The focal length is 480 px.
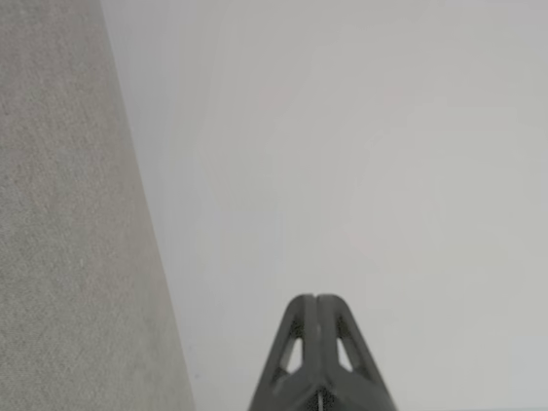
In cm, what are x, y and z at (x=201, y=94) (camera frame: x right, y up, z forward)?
(-8.2, 12.7, 57.6)

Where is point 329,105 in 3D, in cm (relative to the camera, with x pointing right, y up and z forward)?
(6.5, 11.6, 56.6)

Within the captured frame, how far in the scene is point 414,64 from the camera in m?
0.53

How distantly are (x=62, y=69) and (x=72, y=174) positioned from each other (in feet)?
0.20

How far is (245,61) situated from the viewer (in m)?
0.55

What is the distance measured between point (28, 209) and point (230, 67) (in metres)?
0.35

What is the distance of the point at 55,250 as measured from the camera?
27.0 centimetres

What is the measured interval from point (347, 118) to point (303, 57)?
86 millimetres

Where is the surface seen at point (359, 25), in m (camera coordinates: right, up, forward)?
(0.092, 0.192, 0.521)

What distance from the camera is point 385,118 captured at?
0.56 m

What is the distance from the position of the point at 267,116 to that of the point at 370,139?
12.6cm

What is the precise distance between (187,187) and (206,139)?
7.3 centimetres

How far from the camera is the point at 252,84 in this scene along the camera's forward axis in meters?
0.56

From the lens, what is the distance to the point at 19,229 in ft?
0.79

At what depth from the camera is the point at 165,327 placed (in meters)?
0.47

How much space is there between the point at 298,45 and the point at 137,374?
1.216 ft

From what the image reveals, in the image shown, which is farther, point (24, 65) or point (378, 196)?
point (378, 196)

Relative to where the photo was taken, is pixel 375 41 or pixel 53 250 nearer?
pixel 53 250

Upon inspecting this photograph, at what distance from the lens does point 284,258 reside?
67.9 cm

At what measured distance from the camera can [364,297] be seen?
2.278 ft

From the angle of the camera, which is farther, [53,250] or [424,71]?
[424,71]
